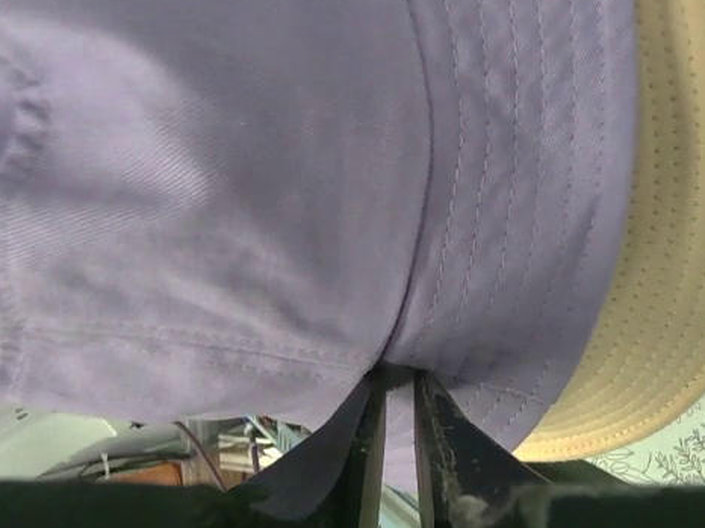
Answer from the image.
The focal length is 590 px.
point x=477, y=431 distance to camera - 9.6 cm
larger camera distance point x=197, y=183 or point x=268, y=448 - point x=268, y=448
camera-to-point x=347, y=490 distance - 7.4 cm
estimated 3D distance, point x=462, y=489 to point x=197, y=183 - 6.7 cm
estimated depth of point x=462, y=489 - 7.1 cm
point x=630, y=156 depth value - 12.5 cm
direct distance point x=347, y=490–point x=268, y=448 - 59.4 cm
